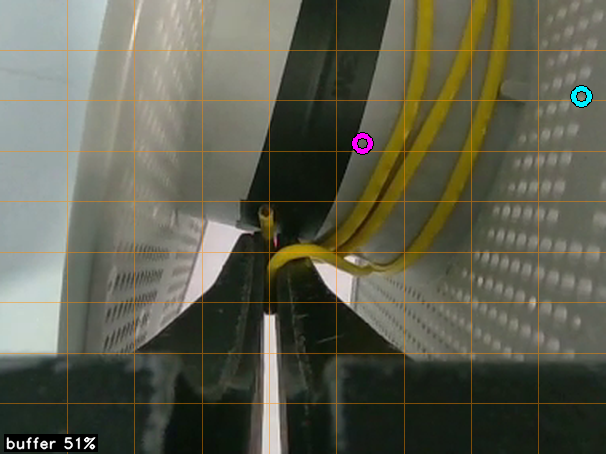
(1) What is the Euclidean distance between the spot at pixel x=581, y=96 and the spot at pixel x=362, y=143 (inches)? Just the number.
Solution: 1.7
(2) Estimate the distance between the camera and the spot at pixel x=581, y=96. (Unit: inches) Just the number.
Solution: 4.3
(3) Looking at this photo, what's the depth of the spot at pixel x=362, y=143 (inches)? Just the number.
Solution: 5.3
